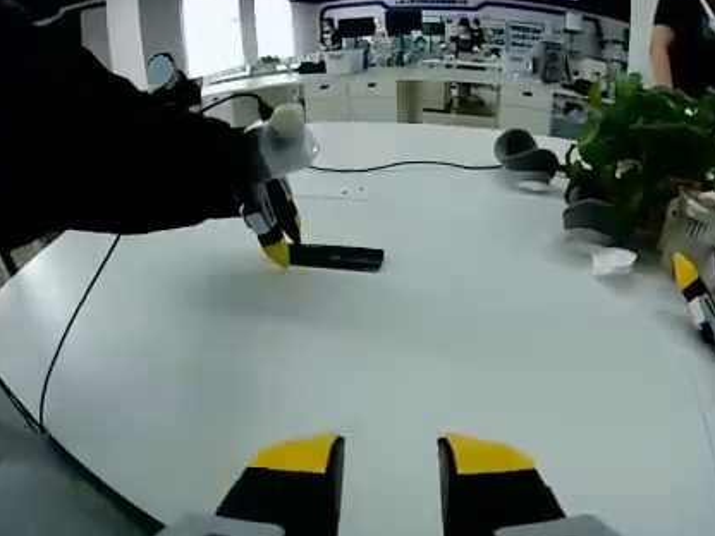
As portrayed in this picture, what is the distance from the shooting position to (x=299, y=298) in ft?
1.42

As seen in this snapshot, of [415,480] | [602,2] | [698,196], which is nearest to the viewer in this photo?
[415,480]

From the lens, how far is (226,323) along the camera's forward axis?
0.40 meters

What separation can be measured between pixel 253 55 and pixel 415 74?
3.09 m

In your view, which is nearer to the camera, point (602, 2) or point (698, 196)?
point (698, 196)

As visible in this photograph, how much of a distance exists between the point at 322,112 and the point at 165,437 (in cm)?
260.9

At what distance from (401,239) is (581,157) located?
0.34 metres

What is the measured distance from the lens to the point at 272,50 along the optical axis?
450.3 centimetres

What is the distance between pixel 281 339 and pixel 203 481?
17.3 cm

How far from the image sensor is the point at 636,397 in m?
0.26

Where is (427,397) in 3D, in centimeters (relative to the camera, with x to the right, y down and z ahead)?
(6.0, 11.5, 30.4)

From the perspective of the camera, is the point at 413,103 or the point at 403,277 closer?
the point at 403,277

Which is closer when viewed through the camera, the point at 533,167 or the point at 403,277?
the point at 403,277

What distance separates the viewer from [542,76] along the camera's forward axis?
2.17 meters

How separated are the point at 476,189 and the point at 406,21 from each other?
4.09 meters

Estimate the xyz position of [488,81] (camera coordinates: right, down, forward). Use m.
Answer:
(0.870, -1.291, 2.139)

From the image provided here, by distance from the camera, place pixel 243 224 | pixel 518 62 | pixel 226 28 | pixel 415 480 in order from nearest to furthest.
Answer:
pixel 415 480 < pixel 243 224 < pixel 518 62 < pixel 226 28

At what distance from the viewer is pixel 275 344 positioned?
0.37 m

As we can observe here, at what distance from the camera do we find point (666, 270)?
0.42 metres

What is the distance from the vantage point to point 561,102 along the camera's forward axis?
194.4cm

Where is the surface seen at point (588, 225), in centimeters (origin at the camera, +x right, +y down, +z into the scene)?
(33.3, -6.4, 44.8)

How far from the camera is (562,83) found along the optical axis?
211.2 centimetres

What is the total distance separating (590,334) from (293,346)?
0.33m
